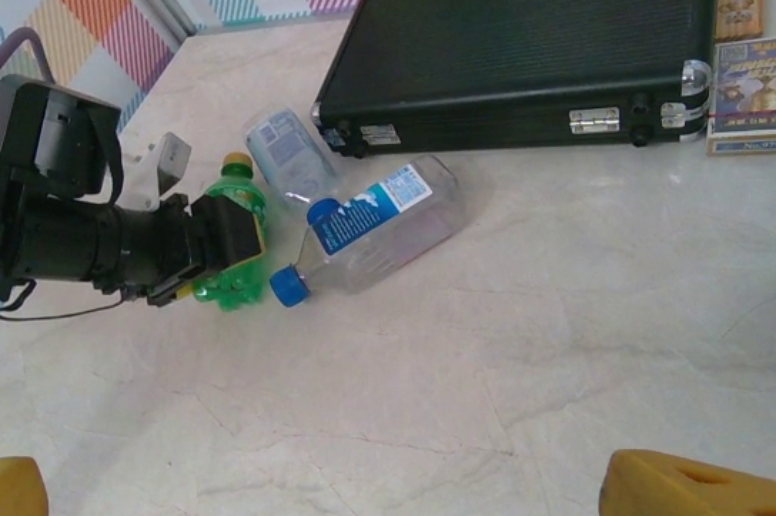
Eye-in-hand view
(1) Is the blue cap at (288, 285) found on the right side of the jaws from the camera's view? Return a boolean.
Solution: False
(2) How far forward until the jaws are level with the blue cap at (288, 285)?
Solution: 12.6in.
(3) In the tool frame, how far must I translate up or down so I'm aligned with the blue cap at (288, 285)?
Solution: Down: 5.1in.
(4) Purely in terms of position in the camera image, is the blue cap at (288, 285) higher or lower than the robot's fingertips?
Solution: Higher.
